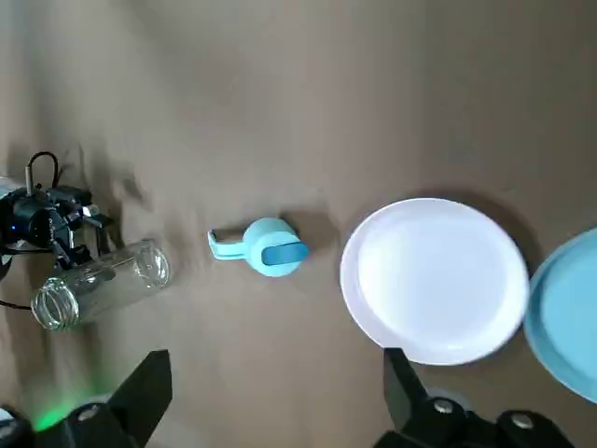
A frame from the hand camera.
(1) Relative to the gripper, which way, right or left in the camera view, is the handle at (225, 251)'s sideways misalignment?
Solution: left
(2) To move the round plate at (434, 277) away from the middle of the image, do I slide it left or right?
Solution: right
